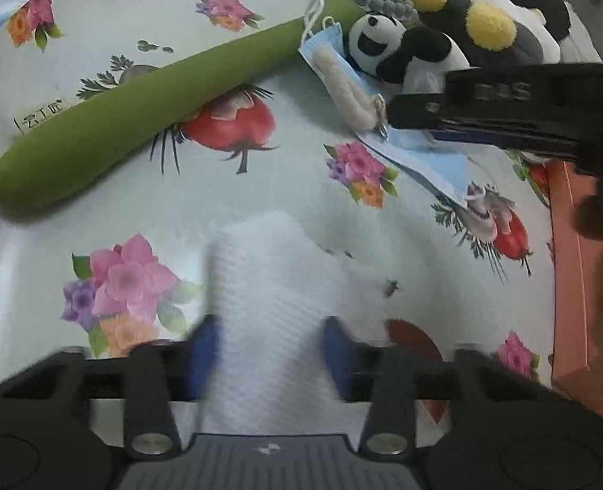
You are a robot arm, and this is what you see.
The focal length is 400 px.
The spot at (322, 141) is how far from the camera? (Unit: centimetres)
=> 26.3 centimetres.
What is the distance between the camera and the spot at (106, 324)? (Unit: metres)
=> 0.152 metres.
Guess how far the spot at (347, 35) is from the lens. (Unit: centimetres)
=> 32.2 centimetres.
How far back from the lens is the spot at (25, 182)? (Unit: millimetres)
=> 140 millimetres.
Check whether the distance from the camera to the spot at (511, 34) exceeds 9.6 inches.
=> Yes.
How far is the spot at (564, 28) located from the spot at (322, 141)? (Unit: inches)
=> 24.6 inches.
